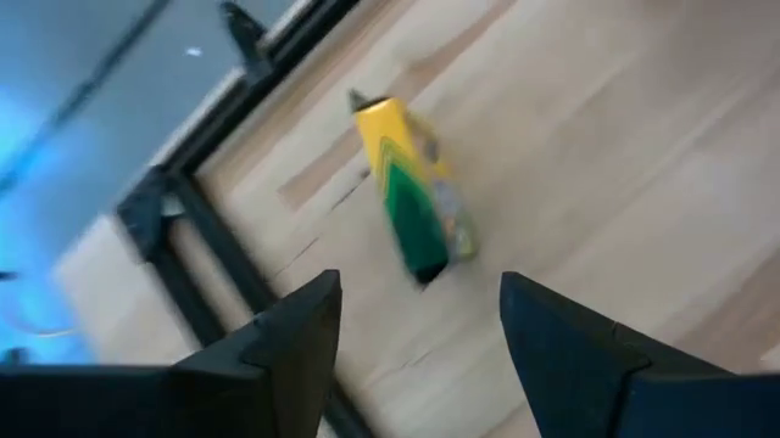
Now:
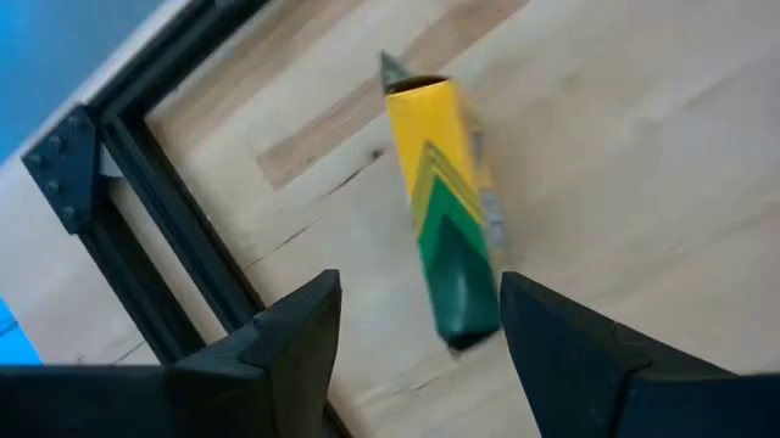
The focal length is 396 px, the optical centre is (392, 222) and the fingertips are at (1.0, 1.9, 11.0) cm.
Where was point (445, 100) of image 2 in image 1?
[392, 109]
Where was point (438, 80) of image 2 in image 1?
[387, 98]
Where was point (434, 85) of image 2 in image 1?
[385, 101]
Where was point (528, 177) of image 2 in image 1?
[477, 173]
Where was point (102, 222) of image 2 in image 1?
[167, 251]
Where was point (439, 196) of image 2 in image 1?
[395, 173]
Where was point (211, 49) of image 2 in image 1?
[242, 118]
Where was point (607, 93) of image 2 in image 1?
[525, 105]
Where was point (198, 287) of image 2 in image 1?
[235, 297]
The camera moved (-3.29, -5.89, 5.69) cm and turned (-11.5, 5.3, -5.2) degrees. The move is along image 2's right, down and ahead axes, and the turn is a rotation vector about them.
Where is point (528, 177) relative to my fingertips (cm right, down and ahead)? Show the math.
Match in image 1: (477, 173)
Lens distortion: small
With the camera's turn undone = (477, 173) rotated by (11.5, -5.3, 5.2) degrees = (450, 97)
Shift in y = 97 - 177 = -80 px
Pixels from centre = 97 - 222 = -125 px
Depth = (focal length * move down - pixels from centre * move ahead) / shift = (396 * (-5.89) - (-125) * 5.69) / (-80) = (-2332.44 - (-711.25)) / (-80) = -1621.19 / (-80) = 20.3 cm
Right of the camera = (x - centre x) * depth / focal length = (528 - 392) * 20.3 / 396 = 7.0 cm
Down from the camera = (y - centre y) * depth / focal length = (177 - 222) * 20.3 / 396 = -2.3 cm
From the fingertips = (right, down, depth) - fingertips = (7.0, -2.3, 20.3) - (1.0, 1.9, 11.0) = (6.0, -4.2, 9.3) cm
Between the fingers? no
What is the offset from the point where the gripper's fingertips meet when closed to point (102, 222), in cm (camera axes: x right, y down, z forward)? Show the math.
Match in image 1: (167, 251)
Lens distortion: small
With the camera's turn undone = (167, 251) rotated by (11.5, -5.3, 5.2) degrees = (115, 147)
Shift in y = 147 - 222 = -75 px
Pixels from centre = 147 - 222 = -75 px
Depth = (focal length * move down - pixels from centre * move ahead) / shift = (396 * (-5.89) - (-75) * 5.69) / (-75) = (-2332.44 - (-426.75)) / (-75) = -1905.69 / (-75) = 25.4 cm
Right of the camera ~ -18.9 cm
Down from the camera ~ 0.0 cm
From the fingertips = (right, down, depth) - fingertips = (-18.9, 0.0, 25.4) - (1.0, 1.9, 11.0) = (-19.9, -1.9, 14.4) cm
Between the fingers? no
